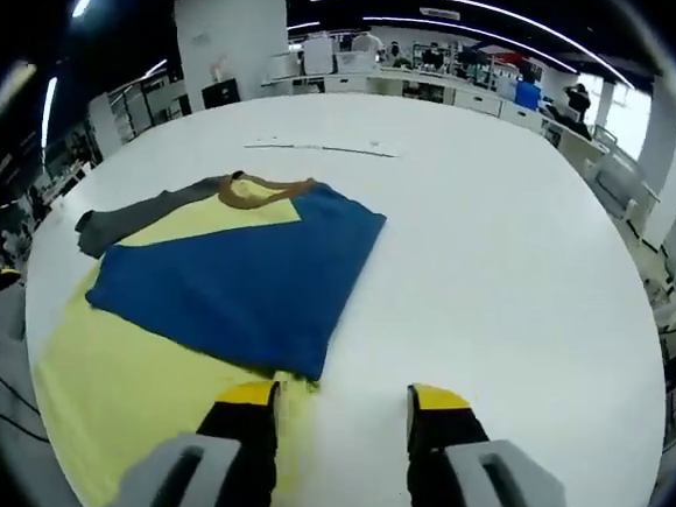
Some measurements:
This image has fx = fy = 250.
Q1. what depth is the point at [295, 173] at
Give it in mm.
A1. From where the picture was taken, the point at [295, 173] is about 323 mm away.

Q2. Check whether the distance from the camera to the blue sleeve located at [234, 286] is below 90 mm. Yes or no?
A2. No

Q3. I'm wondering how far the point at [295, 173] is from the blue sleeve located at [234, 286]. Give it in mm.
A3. Measured point to point, the blue sleeve located at [234, 286] and the point at [295, 173] are 197 mm apart.

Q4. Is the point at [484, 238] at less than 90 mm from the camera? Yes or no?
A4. No

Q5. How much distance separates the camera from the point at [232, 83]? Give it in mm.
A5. The point at [232, 83] appears at a camera distance of 1902 mm.

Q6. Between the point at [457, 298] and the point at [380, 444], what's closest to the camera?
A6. Measured from the camera, the closer of the point at [457, 298] and the point at [380, 444] is the point at [380, 444].

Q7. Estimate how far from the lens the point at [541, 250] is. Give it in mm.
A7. In this image, the depth of the point at [541, 250] is roughly 201 mm.

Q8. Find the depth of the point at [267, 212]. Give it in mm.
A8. From where the picture was taken, the point at [267, 212] is about 253 mm away.

